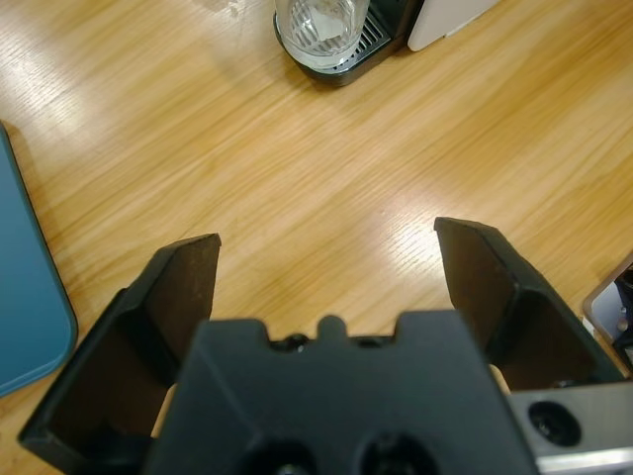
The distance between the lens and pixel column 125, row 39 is 25.4 cm.
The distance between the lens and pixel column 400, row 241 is 25.6 cm.
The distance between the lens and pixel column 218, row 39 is 25.9 cm.
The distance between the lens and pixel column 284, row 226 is 25.0 cm.
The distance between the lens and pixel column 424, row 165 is 26.3 cm.
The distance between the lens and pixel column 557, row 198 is 26.9 cm.
